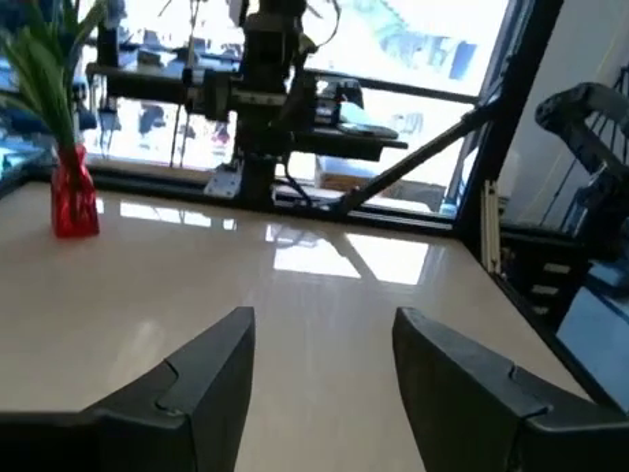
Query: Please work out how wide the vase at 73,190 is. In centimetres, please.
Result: 5.2 centimetres.
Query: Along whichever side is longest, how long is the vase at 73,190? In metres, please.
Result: 0.111 metres.
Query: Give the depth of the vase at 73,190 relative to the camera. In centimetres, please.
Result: 56.0 centimetres.
